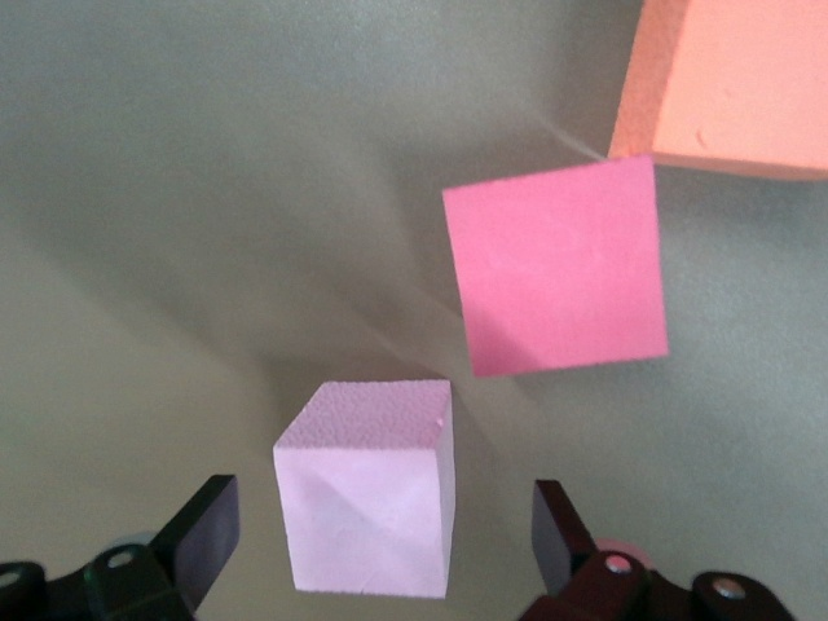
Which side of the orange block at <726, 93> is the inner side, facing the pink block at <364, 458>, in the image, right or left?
left
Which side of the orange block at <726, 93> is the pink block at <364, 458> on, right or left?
left
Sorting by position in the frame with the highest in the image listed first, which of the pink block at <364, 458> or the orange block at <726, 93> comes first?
the orange block
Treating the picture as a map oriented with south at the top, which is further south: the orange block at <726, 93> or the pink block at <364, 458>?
the orange block
